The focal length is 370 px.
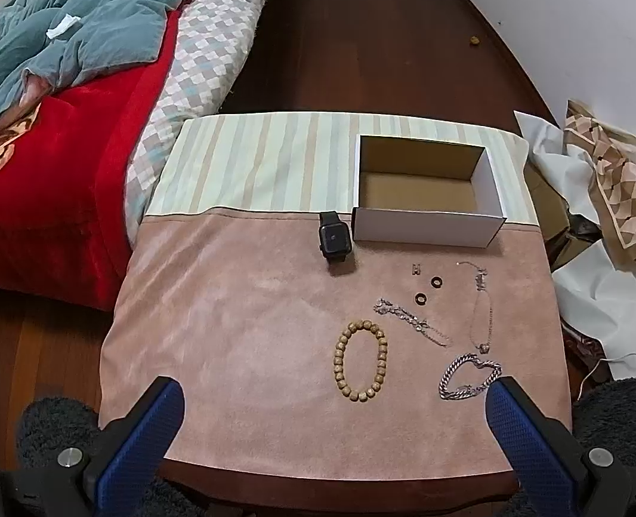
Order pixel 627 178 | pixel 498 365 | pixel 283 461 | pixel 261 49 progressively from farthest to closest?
pixel 261 49 > pixel 627 178 > pixel 498 365 > pixel 283 461

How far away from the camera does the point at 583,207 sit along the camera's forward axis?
2.466ft

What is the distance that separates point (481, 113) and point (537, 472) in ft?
4.673

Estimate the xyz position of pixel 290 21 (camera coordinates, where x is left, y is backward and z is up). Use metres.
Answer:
(0.155, -1.604, 1.226)

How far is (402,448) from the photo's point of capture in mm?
333

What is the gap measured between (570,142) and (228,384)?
1029 millimetres

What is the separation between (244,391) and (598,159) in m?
1.039

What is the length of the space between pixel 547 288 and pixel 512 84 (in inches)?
53.08

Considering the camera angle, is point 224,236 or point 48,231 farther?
point 48,231

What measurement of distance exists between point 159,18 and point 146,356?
72.2cm

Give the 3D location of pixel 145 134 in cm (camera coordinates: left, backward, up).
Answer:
(27.8, -51.8, 20.0)

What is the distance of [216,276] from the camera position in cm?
43.4

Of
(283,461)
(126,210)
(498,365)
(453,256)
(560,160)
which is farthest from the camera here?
(560,160)

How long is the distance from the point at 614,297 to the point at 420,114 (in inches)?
34.91

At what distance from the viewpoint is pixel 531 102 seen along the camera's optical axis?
124.1cm

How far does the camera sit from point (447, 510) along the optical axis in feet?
0.985

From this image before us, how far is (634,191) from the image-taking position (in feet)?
2.036

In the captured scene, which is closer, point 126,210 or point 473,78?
point 126,210

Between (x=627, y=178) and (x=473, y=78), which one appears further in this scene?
(x=473, y=78)

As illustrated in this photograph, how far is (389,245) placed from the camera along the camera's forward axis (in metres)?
0.447

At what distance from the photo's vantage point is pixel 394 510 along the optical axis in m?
0.303

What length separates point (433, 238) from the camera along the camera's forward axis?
0.431 meters

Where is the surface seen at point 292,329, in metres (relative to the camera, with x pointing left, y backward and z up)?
(0.028, -0.400, -0.078)
